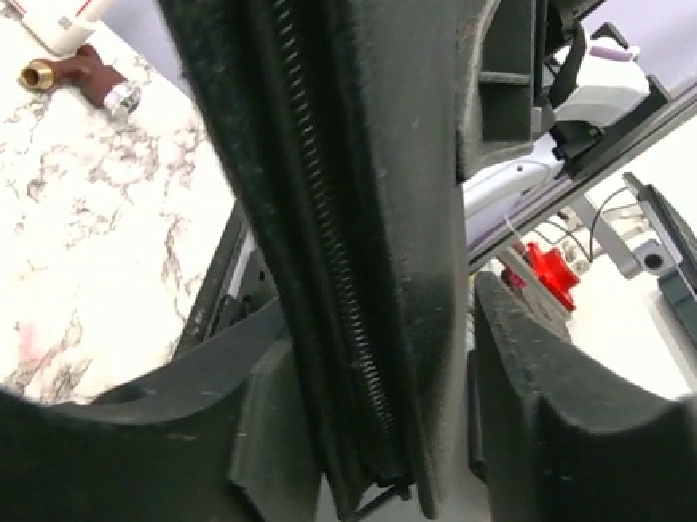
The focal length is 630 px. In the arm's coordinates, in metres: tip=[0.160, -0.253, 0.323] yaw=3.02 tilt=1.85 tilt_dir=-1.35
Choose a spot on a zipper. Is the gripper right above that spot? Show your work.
Zipper: pixel (307, 232)
Going straight down, the gripper lands: below the image
Error right in the image ≈ -0.039 m
Error up in the image ≈ -0.055 m, after correcting for the viewing angle (in raw pixels, the point is above the landing spot)
Image right, in the arm's axes = (cos(yaw), sin(yaw)) = (cos(3.02), sin(3.02)) = (-0.993, 0.121)
Image up, in the arm's axes = (-sin(yaw), cos(yaw)) = (-0.121, -0.993)
Move = error right × image right + error up × image up = -0.039 × (-0.993, 0.121) + (-0.055) × (-0.121, -0.993) = (0.045, 0.050) m
Target = tip + move = (0.160, -0.253) + (0.045, 0.050) = (0.205, -0.203) m
Distance to move = √(0.045² + 0.050²) = 0.067 m
Lined up (within 0.02 m)? 0.067 ≥ 0.02, so no
